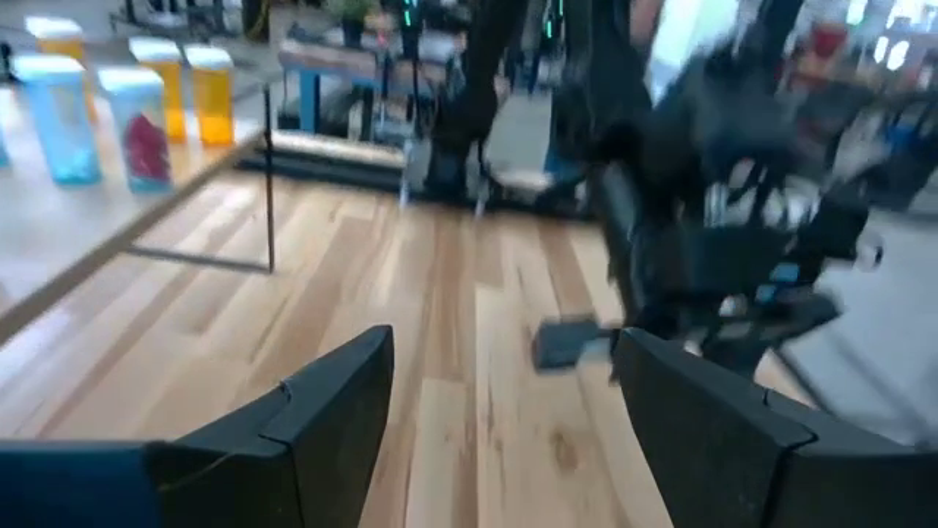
Euclidean distance to the yellow bottle at pixel column 210, row 59 from fingertips: 32.2 cm.
